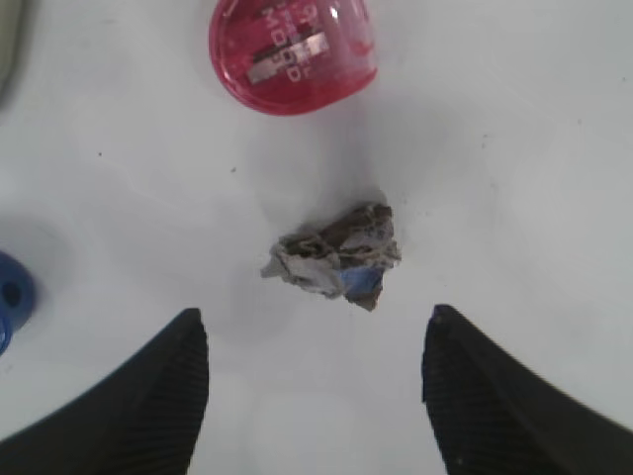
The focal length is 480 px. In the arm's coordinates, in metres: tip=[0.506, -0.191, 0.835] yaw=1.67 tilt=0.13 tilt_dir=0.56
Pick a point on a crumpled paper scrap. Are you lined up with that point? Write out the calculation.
Crumpled paper scrap: pixel (334, 259)
Spot straight below the gripper: (306, 256)
Gap right in the picture ≈ 0.007 m
Gap up in the picture ≈ 0.004 m
Picture right, in the arm's axes = (cos(yaw), sin(yaw)) = (cos(1.67), sin(1.67)) = (-0.099, 0.995)
Picture up, in the arm's axes = (-sin(yaw), cos(yaw)) = (-0.995, -0.099)
Move = gap right × picture right + gap up × picture up = 0.007 × (-0.099, 0.995) + 0.004 × (-0.995, -0.099) = (-0.005, 0.007) m
Goal = tip + move = (0.506, -0.191) + (-0.005, 0.007) = (0.501, -0.184) m
Distance to move = √((-0.005)² + 0.007²) = 0.009 m
Lined up (within 0.02 m)? 0.009 < 0.02, so yes
